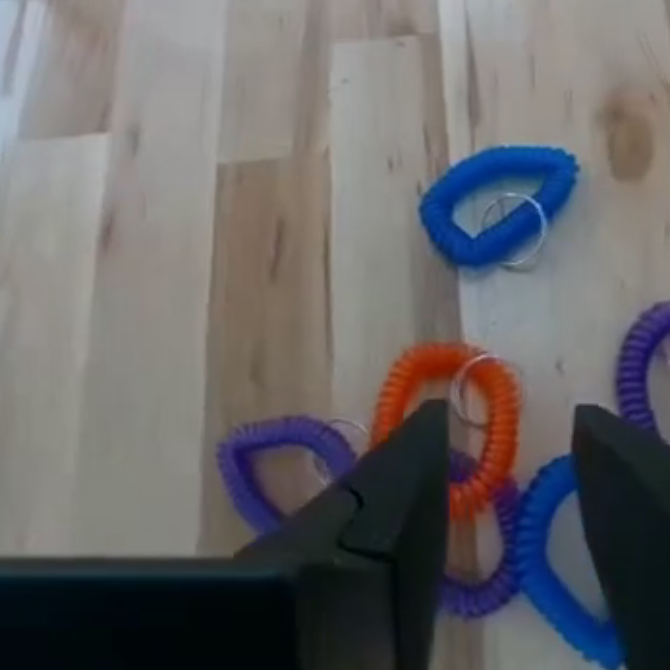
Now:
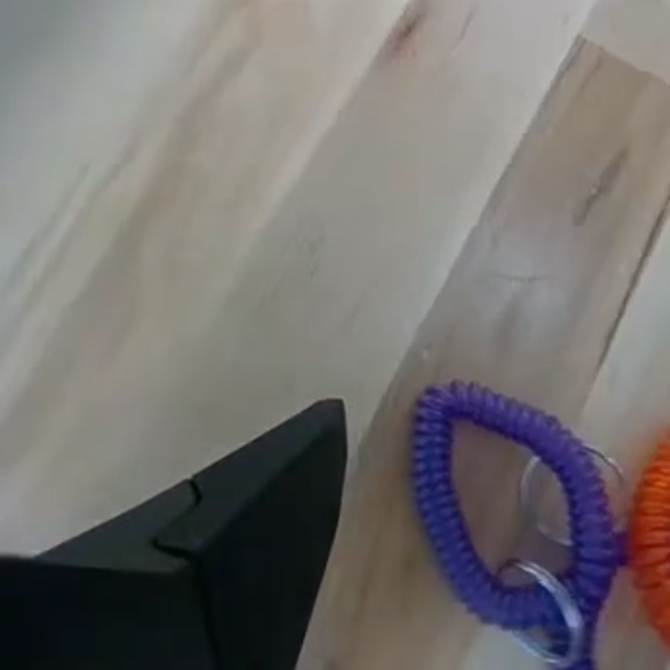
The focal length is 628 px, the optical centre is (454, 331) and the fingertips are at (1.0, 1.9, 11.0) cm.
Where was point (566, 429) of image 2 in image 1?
[319, 421]
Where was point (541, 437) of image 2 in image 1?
[304, 435]
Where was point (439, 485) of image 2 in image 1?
[252, 500]
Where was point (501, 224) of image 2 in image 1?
[225, 312]
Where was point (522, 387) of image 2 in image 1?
[282, 405]
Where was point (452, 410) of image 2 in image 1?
[239, 449]
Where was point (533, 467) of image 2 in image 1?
[311, 457]
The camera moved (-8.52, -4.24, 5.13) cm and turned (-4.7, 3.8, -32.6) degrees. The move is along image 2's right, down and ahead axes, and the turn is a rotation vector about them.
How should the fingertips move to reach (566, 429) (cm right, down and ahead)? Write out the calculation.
Match in image 1: (319, 421)
Lens distortion: small
With the camera's turn undone = (319, 421) rotated by (4.7, -3.8, 32.6) degrees = (264, 273)
Parallax in x = 264 - 566 = -302 px
Pixels from centre = 264 - 454 = -190 px
Depth = (focal length * move right - pixels from centre * move ahead) / parallax = (628 * (-8.52) - (-190) * 5.13) / (-302) = (-5350.56 - (-974.7)) / (-302) = -4375.86 / (-302) = 14.5 cm
Right of the camera = (x - centre x) * depth / focal length = (566 - 454) * 14.5 / 628 = 2.6 cm
Down from the camera = (y - centre y) * depth / focal length = (429 - 331) * 14.5 / 628 = 2.3 cm
Offset = (right, down, depth) - fingertips = (2.6, 2.3, 14.5) - (1.0, 1.9, 11.0) = (1.6, 0.4, 3.5) cm
Between the fingers? no
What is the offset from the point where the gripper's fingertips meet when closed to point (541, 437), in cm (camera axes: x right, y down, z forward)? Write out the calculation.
Match in image 1: (304, 435)
Lens distortion: small
With the camera's turn undone = (304, 435) rotated by (4.7, -3.8, 32.6) degrees = (243, 277)
Parallax in x = 243 - 541 = -298 px
Pixels from centre = 243 - 454 = -211 px
Depth = (focal length * move right - pixels from centre * move ahead) / parallax = (628 * (-8.52) - (-211) * 5.13) / (-298) = (-5350.56 - (-1082.43)) / (-298) = -4268.13 / (-298) = 14.3 cm
Right of the camera = (x - centre x) * depth / focal length = (541 - 454) * 14.3 / 628 = 2.0 cm
Down from the camera = (y - centre y) * depth / focal length = (437 - 331) * 14.3 / 628 = 2.4 cm
Offset = (right, down, depth) - fingertips = (2.0, 2.4, 14.3) - (1.0, 1.9, 11.0) = (1.0, 0.5, 3.3) cm
Between the fingers? no
